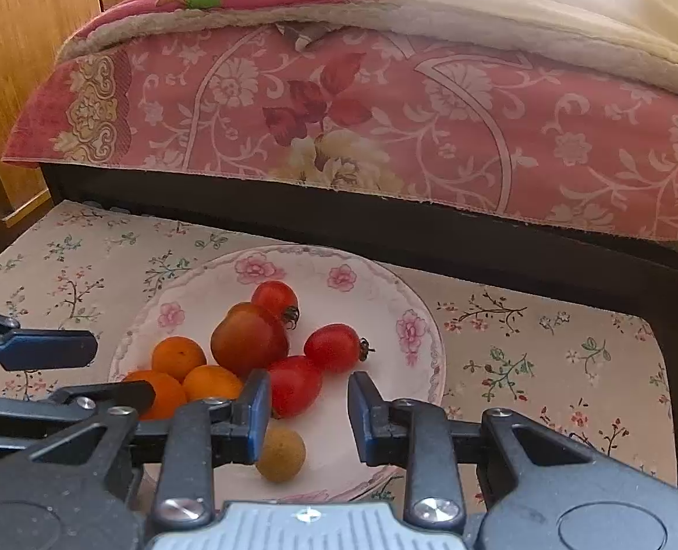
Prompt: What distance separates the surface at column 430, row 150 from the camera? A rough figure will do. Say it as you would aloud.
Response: eleven inches

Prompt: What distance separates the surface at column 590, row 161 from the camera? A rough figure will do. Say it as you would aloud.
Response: nine inches

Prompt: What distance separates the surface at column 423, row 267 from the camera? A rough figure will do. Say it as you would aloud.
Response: twelve inches

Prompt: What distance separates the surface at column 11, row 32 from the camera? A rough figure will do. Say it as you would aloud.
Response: twenty-one inches

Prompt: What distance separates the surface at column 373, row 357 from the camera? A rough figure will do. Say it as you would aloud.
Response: ten inches

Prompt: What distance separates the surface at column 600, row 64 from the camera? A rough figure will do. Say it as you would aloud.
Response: eight inches

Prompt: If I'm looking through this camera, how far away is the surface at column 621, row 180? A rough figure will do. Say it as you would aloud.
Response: nine inches

